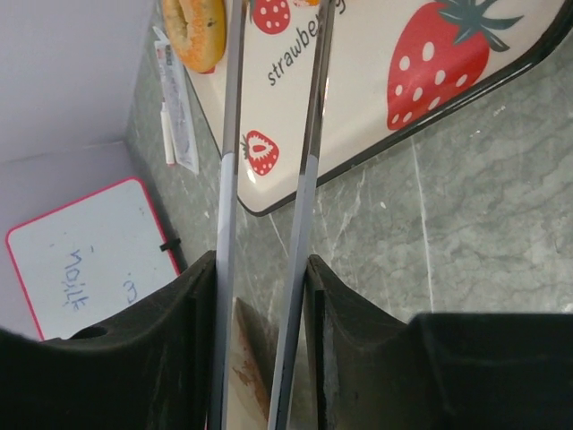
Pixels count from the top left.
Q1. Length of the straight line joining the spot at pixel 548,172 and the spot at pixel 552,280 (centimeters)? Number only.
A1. 5.7

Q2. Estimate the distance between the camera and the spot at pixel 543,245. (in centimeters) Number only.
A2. 19.9

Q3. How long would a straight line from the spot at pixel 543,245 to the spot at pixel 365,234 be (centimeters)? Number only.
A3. 12.8

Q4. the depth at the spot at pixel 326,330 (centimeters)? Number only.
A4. 8.7

